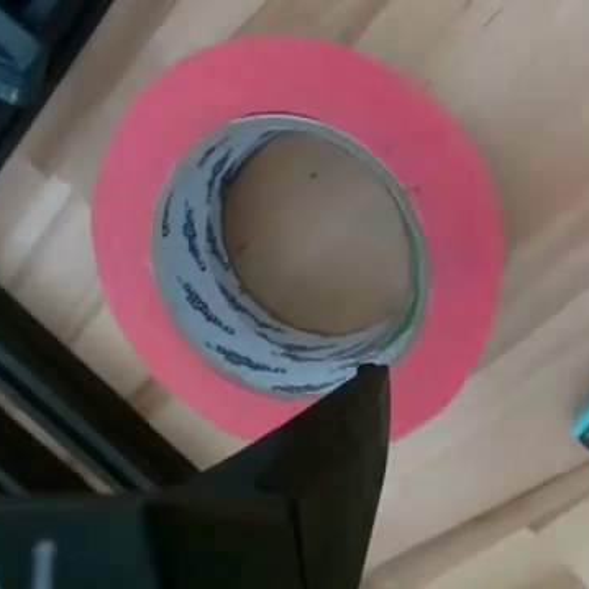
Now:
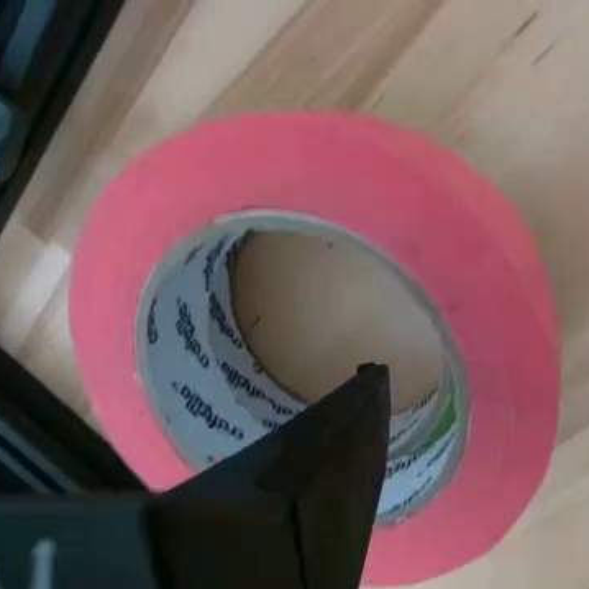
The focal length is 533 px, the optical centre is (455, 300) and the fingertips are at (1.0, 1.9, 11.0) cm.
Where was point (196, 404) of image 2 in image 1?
[195, 300]
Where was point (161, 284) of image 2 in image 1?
[178, 182]
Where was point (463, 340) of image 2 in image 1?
[427, 219]
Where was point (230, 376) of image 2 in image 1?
[221, 288]
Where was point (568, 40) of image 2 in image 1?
[512, 7]
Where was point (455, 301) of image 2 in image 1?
[422, 181]
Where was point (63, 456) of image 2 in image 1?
[54, 380]
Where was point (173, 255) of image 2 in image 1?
[192, 154]
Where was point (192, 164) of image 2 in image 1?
[214, 76]
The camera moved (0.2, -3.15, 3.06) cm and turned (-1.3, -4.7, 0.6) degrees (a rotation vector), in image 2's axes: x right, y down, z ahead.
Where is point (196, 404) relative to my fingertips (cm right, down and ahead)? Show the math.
In image 1: (195, 300)
Lens distortion: small
With the camera's turn undone = (195, 300) rotated by (1.3, 4.7, -0.6) degrees = (247, 291)
Disparity in y = 291 - 404 = -113 px
Pixels from centre = 291 - 300 = -9 px
Depth = (focal length * move down - pixels from centre * move ahead) / disparity = (533 * (-3.15) - (-9) * 3.06) / (-113) = (-1678.95 - (-27.54)) / (-113) = -1651.41 / (-113) = 14.6 cm
Right of the camera = (x - centre x) * depth / focal length = (196 - 455) * 14.6 / 533 = -7.1 cm
Down from the camera = (y - centre y) * depth / focal length = (404 - 300) * 14.6 / 533 = 2.8 cm
Offset = (right, down, depth) - fingertips = (-7.1, 2.8, 14.6) - (1.0, 1.9, 11.0) = (-8.1, 0.9, 3.6) cm
Between the fingers? no
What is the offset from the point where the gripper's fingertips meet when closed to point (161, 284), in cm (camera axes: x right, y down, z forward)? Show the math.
In image 1: (178, 182)
Lens distortion: small
With the camera's turn undone = (178, 182) rotated by (1.3, 4.7, -0.6) degrees = (229, 177)
Disparity in y = 177 - 284 = -107 px
Pixels from centre = 177 - 300 = -123 px
Depth = (focal length * move down - pixels from centre * move ahead) / disparity = (533 * (-3.15) - (-123) * 3.06) / (-107) = (-1678.95 - (-376.38)) / (-107) = -1302.57 / (-107) = 12.2 cm
Right of the camera = (x - centre x) * depth / focal length = (161 - 455) * 12.2 / 533 = -6.7 cm
Down from the camera = (y - centre y) * depth / focal length = (284 - 300) * 12.2 / 533 = -0.4 cm
Offset = (right, down, depth) - fingertips = (-6.7, -0.4, 12.2) - (1.0, 1.9, 11.0) = (-7.7, -2.3, 1.2) cm
Between the fingers? no
